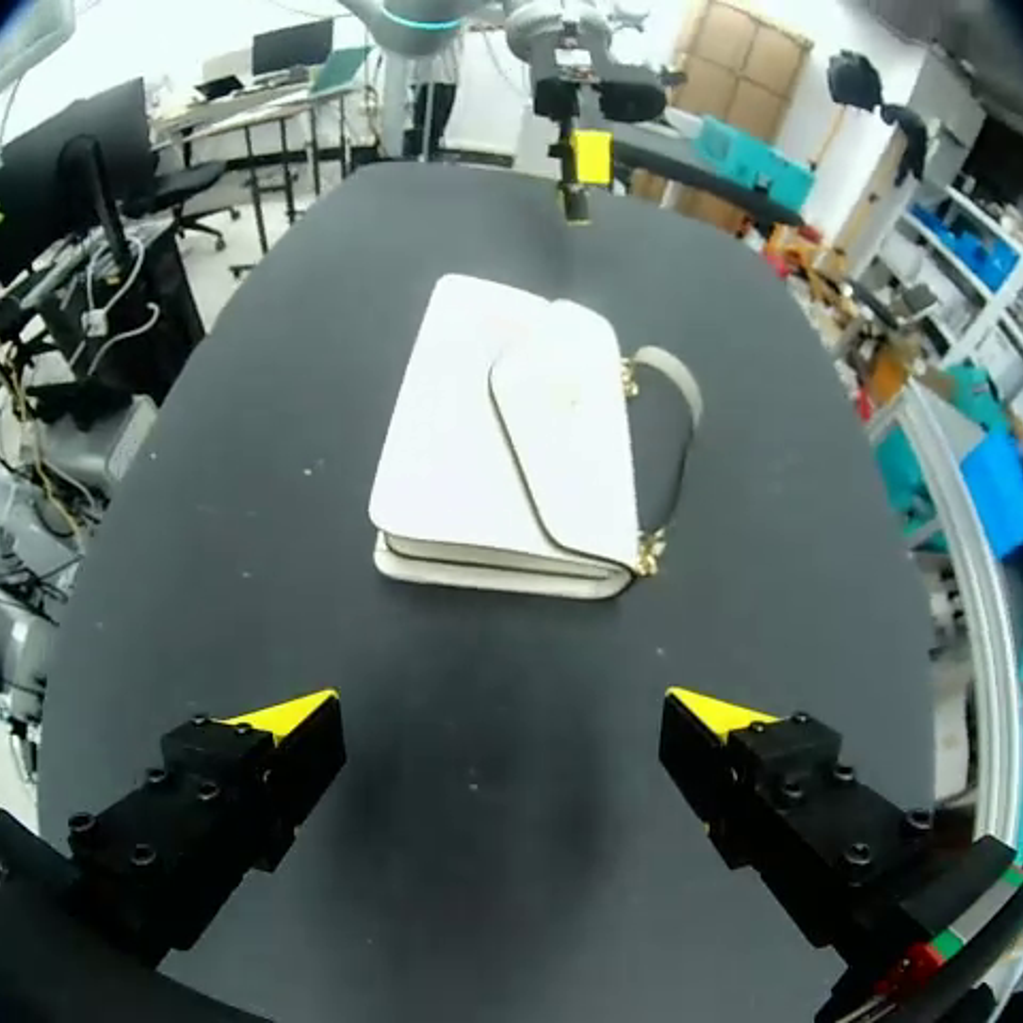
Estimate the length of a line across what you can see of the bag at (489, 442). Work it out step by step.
Real size ≈ 12.8 cm
Endpoints: (392, 418), (634, 478)
Size in the image = √((634 − 392)² + (478 − 418)²) = 249 px
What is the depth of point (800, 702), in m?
0.239
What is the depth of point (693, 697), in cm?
9.8
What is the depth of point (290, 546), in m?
0.236
